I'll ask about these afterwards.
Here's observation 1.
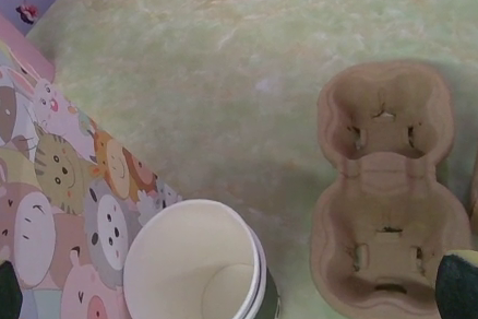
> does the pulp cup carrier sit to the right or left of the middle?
right
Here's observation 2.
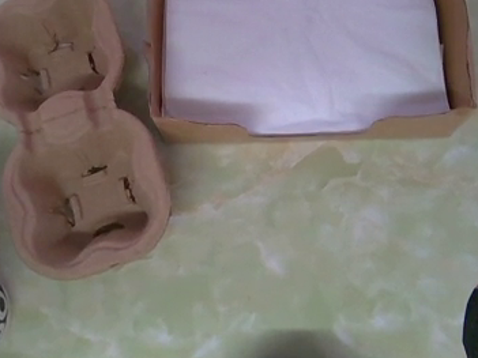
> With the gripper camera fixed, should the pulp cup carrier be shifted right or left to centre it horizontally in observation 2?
right
